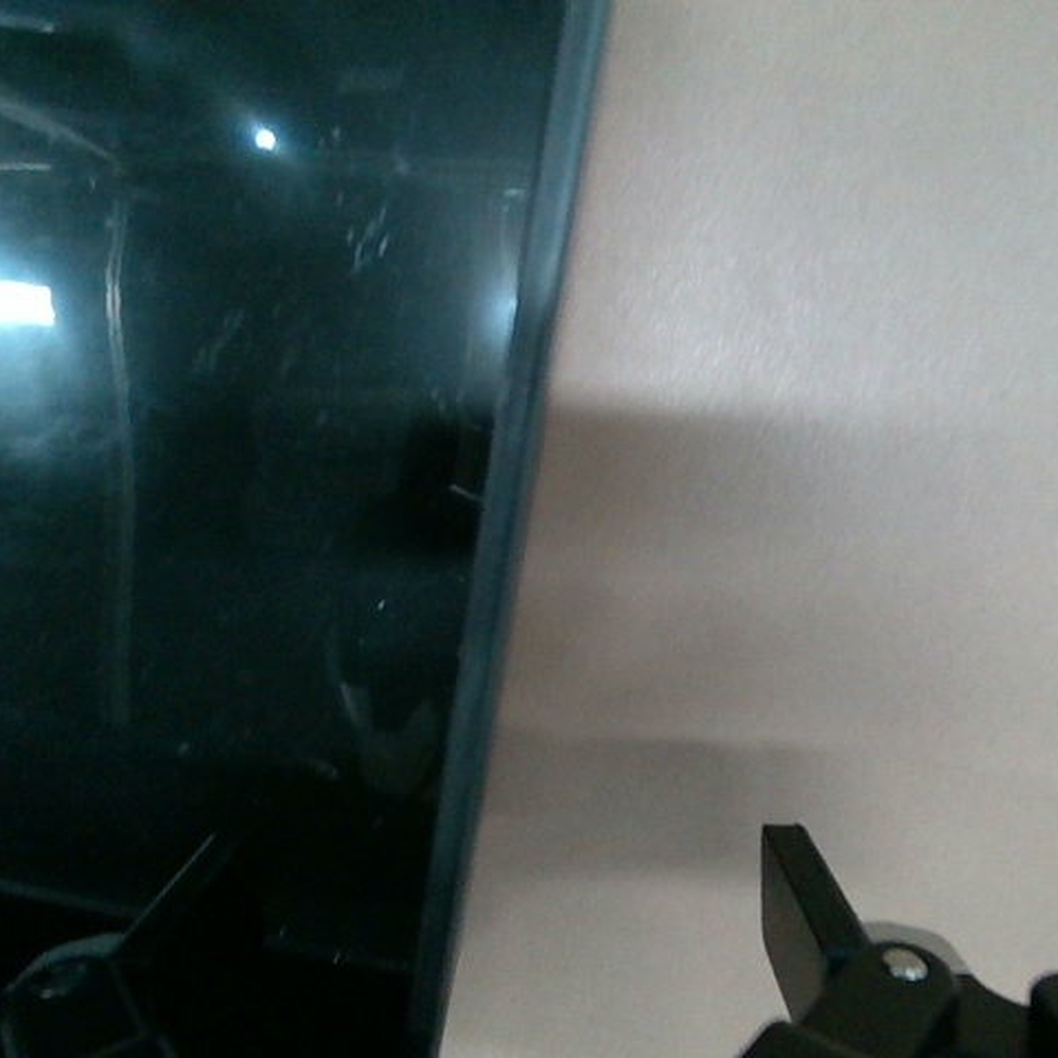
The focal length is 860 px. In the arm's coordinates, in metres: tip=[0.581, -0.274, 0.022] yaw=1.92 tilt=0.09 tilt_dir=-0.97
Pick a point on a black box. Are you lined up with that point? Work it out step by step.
Black box: pixel (519, 439)
Where the gripper would land: (523, 800)
Offset right in the image ≈ 0.000 m
Offset up in the image ≈ 0.077 m
Image right, in the arm's axes = (cos(yaw), sin(yaw)) = (cos(1.92), sin(1.92)) = (-0.342, 0.940)
Image up, in the arm's axes = (-sin(yaw), cos(yaw)) = (-0.940, -0.342)
Move = offset right × image right + offset up × image up = 0.000 × (-0.342, 0.940) + 0.077 × (-0.940, -0.342) = (-0.072, -0.026) m
New position = tip + move = (0.581, -0.274) + (-0.072, -0.026) = (0.509, -0.300) m
Length of the move = √((-0.072)² + (-0.026)²) = 0.077 m
Lined up (within 0.02 m)? 0.077 ≥ 0.02, so no
